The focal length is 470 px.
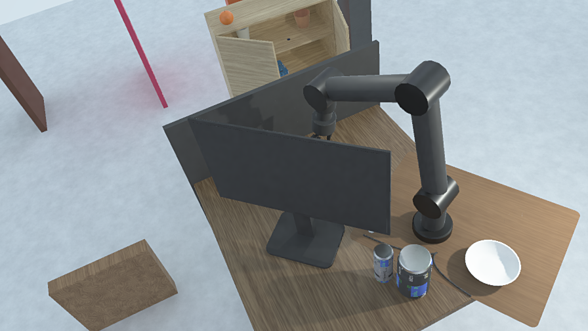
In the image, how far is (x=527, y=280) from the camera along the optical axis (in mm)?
1284

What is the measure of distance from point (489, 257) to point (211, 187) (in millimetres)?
939

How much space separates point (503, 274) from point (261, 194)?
28.06 inches

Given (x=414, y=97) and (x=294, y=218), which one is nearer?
(x=414, y=97)

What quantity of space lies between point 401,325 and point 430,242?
10.64 inches

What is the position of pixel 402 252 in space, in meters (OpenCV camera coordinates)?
(0.284, 0.228, 1.227)

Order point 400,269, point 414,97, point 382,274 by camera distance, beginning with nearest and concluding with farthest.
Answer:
point 414,97 < point 400,269 < point 382,274

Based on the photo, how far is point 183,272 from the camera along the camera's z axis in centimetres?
239.5

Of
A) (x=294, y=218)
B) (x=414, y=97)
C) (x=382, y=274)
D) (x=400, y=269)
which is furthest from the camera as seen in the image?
(x=294, y=218)

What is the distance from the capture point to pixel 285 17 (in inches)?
103.93

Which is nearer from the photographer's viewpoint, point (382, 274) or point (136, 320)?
point (382, 274)

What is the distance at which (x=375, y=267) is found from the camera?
1297 mm

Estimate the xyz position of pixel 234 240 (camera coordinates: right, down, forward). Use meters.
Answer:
(-0.192, 0.241, 1.516)

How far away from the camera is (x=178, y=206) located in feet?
8.841

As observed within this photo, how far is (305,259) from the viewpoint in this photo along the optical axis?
1419 millimetres

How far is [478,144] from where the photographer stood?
8.768 ft

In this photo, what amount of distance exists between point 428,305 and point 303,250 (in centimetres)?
39.3

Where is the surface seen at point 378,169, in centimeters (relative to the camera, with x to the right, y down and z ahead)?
(19.8, 1.0, 109.8)

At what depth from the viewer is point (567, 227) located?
1.371m

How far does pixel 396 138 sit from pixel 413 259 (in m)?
0.611

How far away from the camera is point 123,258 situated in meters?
2.008

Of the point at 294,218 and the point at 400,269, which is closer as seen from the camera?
the point at 400,269

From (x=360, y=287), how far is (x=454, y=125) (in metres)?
1.755
